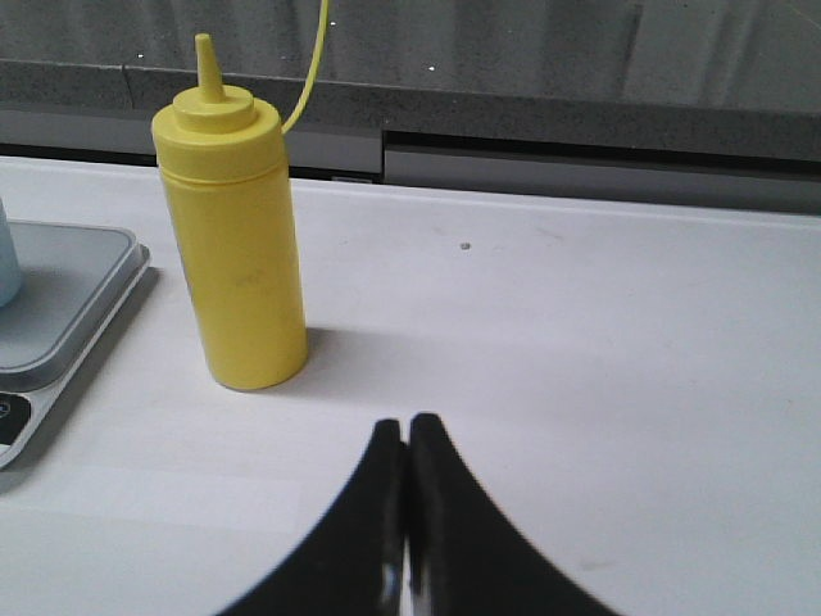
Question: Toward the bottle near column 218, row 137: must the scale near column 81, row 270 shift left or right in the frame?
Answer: Right.

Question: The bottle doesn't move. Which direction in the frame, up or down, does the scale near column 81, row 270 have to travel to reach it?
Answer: Up.

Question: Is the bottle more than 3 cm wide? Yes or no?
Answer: Yes.

